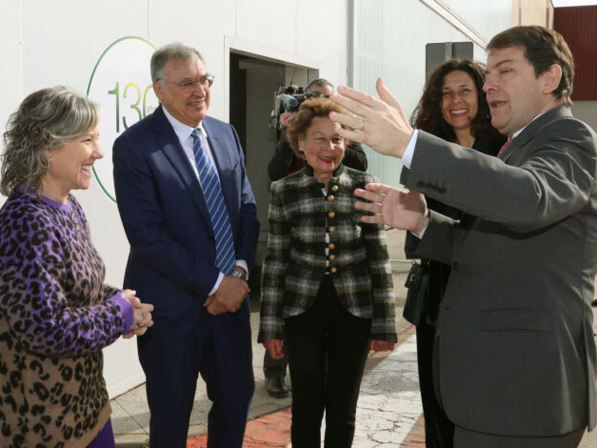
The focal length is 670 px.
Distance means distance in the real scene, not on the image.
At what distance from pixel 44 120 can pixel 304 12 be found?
239 inches

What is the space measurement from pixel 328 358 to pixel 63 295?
155cm

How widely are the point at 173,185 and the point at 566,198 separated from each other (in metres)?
1.83

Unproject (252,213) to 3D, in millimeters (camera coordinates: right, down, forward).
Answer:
(-227, -50, 3358)

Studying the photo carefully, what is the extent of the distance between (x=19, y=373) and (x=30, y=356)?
0.19 feet

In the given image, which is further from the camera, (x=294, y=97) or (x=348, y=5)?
(x=348, y=5)

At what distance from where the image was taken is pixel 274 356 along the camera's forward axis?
132 inches

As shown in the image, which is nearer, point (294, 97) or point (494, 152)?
point (494, 152)

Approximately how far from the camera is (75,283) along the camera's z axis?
2.23m

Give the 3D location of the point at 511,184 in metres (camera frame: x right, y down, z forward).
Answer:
(0.50, -0.09, 1.57)

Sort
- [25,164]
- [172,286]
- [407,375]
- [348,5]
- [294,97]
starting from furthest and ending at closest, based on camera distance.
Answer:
[348,5], [407,375], [294,97], [172,286], [25,164]

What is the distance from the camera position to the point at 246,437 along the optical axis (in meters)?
4.22

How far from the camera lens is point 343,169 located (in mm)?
3454

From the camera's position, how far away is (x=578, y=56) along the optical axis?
1517 inches

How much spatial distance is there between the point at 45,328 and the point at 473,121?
2.22 metres

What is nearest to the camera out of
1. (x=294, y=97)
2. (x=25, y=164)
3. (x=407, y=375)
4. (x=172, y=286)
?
(x=25, y=164)

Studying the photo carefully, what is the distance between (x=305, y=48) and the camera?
793 centimetres

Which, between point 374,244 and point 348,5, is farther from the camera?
point 348,5

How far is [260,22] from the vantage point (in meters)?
6.73

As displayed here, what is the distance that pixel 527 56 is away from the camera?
206 centimetres

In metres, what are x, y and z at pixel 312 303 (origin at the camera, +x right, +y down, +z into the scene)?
(0.07, 0.38, 3.24)

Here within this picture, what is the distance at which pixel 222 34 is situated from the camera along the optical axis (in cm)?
605

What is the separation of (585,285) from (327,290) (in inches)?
59.0
